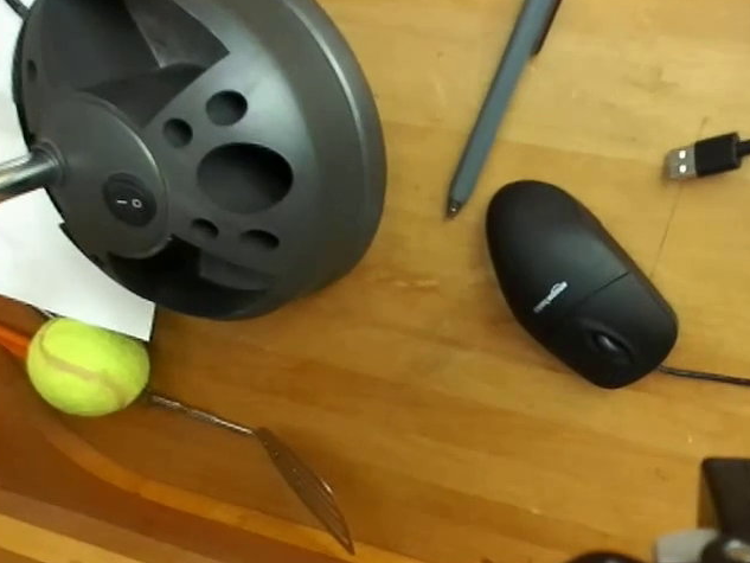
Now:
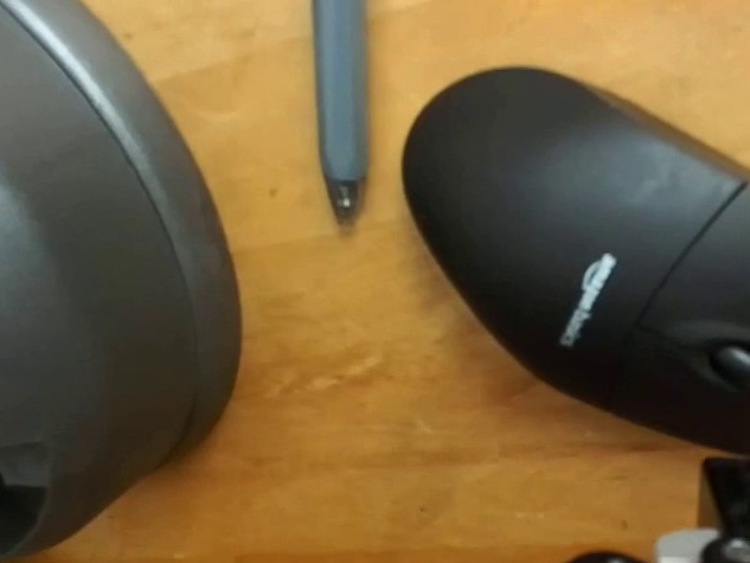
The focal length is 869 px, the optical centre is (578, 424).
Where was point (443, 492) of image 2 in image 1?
[443, 360]
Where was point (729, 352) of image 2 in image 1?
[602, 338]
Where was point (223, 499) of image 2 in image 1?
[313, 325]
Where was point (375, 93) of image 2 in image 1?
[485, 169]
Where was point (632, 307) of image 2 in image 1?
[568, 306]
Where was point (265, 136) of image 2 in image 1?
[425, 163]
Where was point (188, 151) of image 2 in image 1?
[383, 154]
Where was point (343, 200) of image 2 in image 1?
[452, 208]
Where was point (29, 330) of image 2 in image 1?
[301, 224]
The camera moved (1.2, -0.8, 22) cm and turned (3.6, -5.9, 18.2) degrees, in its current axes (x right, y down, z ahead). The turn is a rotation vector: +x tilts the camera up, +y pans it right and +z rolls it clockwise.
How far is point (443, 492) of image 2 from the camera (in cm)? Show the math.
In image 1: (443, 360)
Lens distortion: small
Without the rotation = (443, 360) rotated by (-3.6, 5.9, -18.2) degrees = (528, 445)
Disparity in x = 528 - 443 = 85 px
Pixels from centre = 528 - 578 = -50 px
Depth = (focal length * move right - pixels from centre * move ahead) / disparity = (869 * 1.2 - (-50) * 22) / 85 = (1042.8 - (-1100)) / 85 = 2142.8 / 85 = 25.2 cm
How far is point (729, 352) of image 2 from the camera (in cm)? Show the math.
In image 1: (602, 338)
Lens distortion: small
Without the rotation = (602, 338) rotated by (-3.6, 5.9, -18.2) degrees = (671, 374)
Disparity in x = 671 - 729 = -58 px
Pixels from centre = 671 - 578 = 93 px
Depth = (focal length * move right - pixels from centre * move ahead) / disparity = (869 * 1.2 - 93 * 22) / (-58) = (1042.8 - 2046) / (-58) = -1003.2 / (-58) = 17.3 cm
